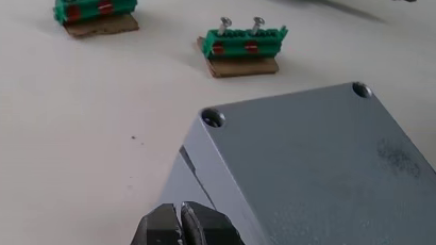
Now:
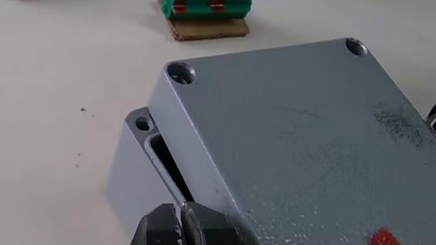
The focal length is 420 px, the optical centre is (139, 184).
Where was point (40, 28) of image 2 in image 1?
[96, 66]
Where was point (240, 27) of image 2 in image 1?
[271, 65]
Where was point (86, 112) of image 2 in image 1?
[136, 140]
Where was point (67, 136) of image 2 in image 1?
[120, 162]
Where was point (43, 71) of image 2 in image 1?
[99, 104]
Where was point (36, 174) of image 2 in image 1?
[95, 193]
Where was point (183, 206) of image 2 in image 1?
on the gripper
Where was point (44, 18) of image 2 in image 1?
[99, 57]
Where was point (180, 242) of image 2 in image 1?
on the gripper
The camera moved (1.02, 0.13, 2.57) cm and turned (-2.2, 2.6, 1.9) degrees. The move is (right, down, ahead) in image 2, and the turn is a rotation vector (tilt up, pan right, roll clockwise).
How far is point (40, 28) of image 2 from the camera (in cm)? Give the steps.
Same point in image 1: (96, 66)
Lens distortion: small
Corrected for the turn = (96, 66) rotated by (2.2, -2.6, -1.9) degrees = (72, 49)
Disparity in x = 72 - 40 = 32 px
Pixels from centre = 72 - 139 = -67 px
Depth = (focal length * move right - pixels from centre * move ahead) / disparity = (420 * 1.02 - (-67) * 2.57) / 32 = (428.4 - (-172.19)) / 32 = 600.59 / 32 = 18.8 cm
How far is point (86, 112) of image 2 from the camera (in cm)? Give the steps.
Same point in image 1: (136, 140)
Lens distortion: small
Corrected for the turn = (136, 140) rotated by (2.2, -2.6, -1.9) degrees = (115, 124)
Disparity in x = 115 - 86 = 29 px
Pixels from centre = 115 - 139 = -24 px
Depth = (focal length * move right - pixels from centre * move ahead) / disparity = (420 * 1.02 - (-24) * 2.57) / 29 = (428.4 - (-61.68)) / 29 = 490.08 / 29 = 16.9 cm
